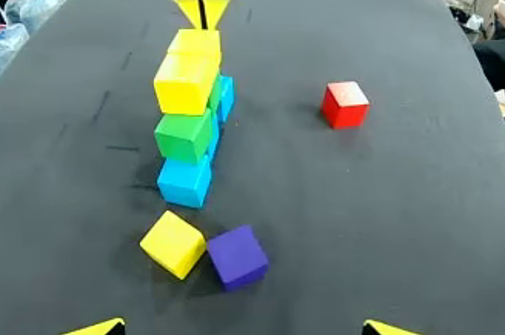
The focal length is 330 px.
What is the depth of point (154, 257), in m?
0.20
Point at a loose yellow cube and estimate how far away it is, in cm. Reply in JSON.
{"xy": [173, 243], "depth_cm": 20.4}
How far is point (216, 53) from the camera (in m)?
0.22
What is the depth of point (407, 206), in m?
0.24
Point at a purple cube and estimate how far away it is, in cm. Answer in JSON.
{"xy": [237, 255], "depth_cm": 20.0}
